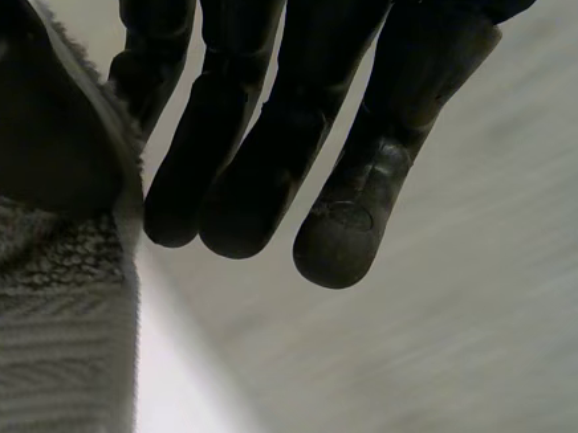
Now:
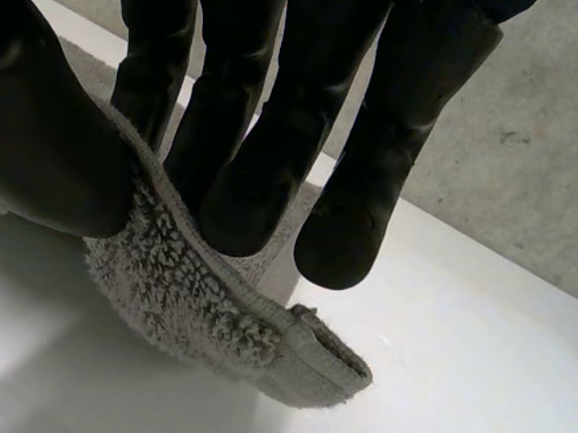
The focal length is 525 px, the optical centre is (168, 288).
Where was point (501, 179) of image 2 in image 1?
out of view
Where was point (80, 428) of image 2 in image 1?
out of view
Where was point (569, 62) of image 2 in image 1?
[455, 426]
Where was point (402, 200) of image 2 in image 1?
out of view
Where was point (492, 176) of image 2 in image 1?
out of view
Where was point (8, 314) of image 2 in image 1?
out of view
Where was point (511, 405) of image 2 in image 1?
out of view
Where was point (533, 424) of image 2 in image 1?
out of view
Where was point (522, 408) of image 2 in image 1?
out of view
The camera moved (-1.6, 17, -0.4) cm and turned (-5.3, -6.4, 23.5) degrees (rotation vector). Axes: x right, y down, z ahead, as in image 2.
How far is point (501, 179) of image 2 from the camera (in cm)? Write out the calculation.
Same point in image 1: out of view, so can't triangulate
Depth ≈ 54.9 cm
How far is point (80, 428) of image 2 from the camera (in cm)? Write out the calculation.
Same point in image 1: out of view, so can't triangulate
Depth ≈ 16.8 cm
